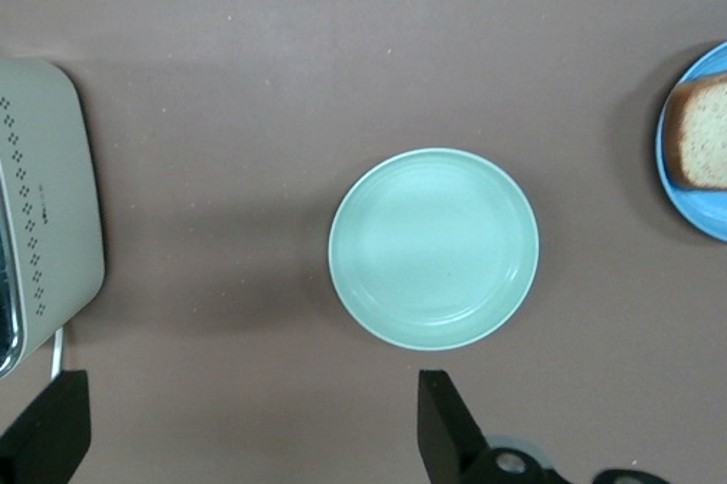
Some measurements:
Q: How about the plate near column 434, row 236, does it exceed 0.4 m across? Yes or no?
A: no
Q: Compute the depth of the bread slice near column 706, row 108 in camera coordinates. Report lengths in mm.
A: ~483 mm
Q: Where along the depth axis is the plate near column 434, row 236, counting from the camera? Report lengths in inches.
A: ~21.5 in
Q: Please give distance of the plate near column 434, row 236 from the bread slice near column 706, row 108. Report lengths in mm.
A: ~260 mm
